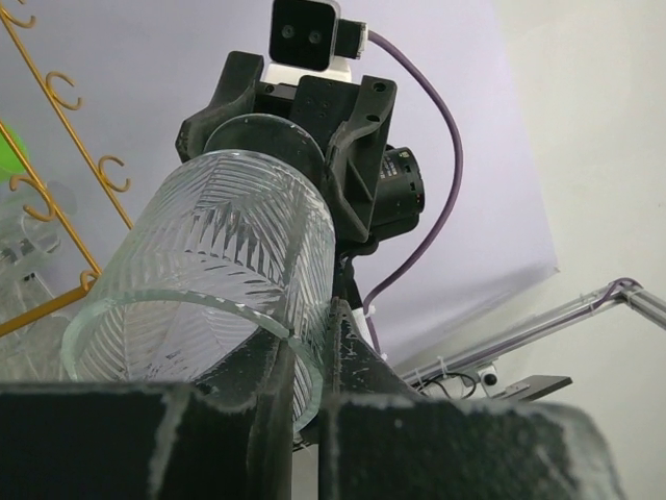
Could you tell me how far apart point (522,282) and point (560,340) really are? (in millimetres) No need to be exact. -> The segment joining point (522,282) and point (560,340) has a length of 235 mm.
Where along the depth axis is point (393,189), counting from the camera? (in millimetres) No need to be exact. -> The distance from the camera to point (393,189) is 341 mm.
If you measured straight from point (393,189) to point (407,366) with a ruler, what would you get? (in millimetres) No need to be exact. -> The 3D distance between point (393,189) and point (407,366) comes to 680 mm.
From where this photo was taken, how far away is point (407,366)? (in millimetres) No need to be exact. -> Relative to the camera, point (407,366) sits at a depth of 946 mm.
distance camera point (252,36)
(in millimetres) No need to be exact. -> The depth of point (252,36) is 690 mm.
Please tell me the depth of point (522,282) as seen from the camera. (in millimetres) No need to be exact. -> The distance from the camera to point (522,282) is 935 mm.
